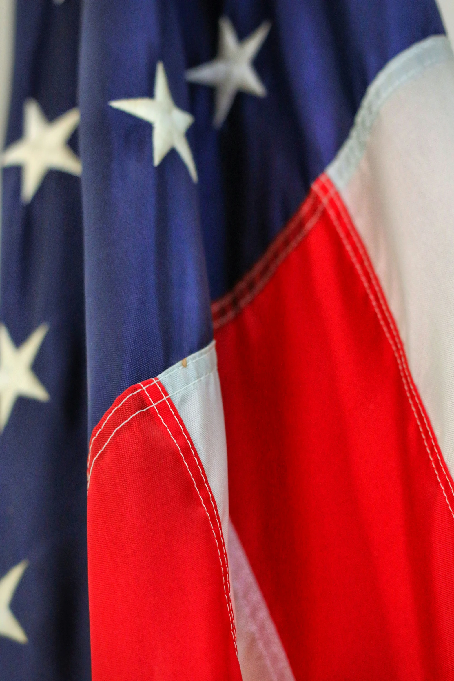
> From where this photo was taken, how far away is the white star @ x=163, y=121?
25.1 cm.
